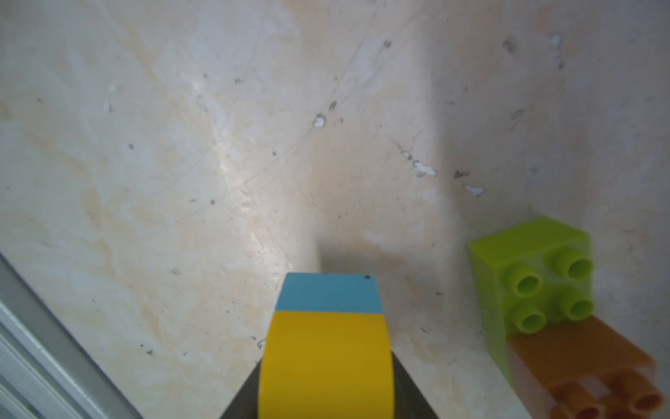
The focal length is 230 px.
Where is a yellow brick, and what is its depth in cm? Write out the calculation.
Location: (326, 367)
Edges: (261, 365), (392, 365)
Size in the image = 392 − 261 = 131 px
Physical size ≈ 3.6 cm
Depth = focal length × physical size / size in the image = 230 × 3.6 / 131 = 6.3 cm
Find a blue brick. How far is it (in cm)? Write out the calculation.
Location: (328, 294)
Edges: (280, 292), (379, 294)
Size in the image = √((379 − 280)² + (294 − 292)²) = 99 px
Physical size ≈ 3.4 cm
Depth = focal length × physical size / size in the image = 230 × 3.4 / 99 = 7.9 cm
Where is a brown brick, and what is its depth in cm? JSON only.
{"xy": [580, 348], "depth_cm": 8.1}
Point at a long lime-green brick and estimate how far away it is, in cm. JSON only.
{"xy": [521, 246], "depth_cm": 8.6}
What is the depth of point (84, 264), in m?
0.111
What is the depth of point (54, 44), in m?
0.081
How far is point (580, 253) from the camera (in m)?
0.080
